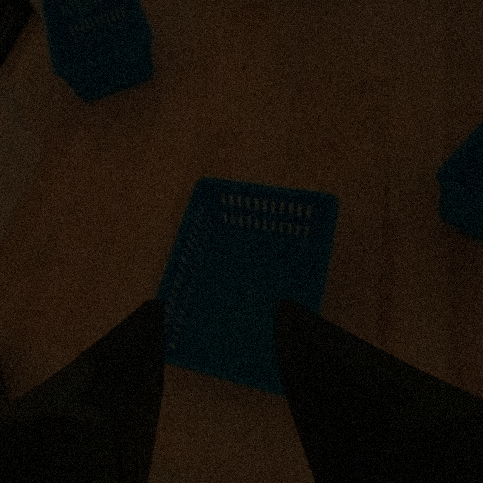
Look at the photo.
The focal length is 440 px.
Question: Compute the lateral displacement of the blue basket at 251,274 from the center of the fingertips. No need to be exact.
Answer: right by 0.05 m

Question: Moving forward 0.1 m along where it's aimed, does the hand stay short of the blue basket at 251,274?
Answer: yes

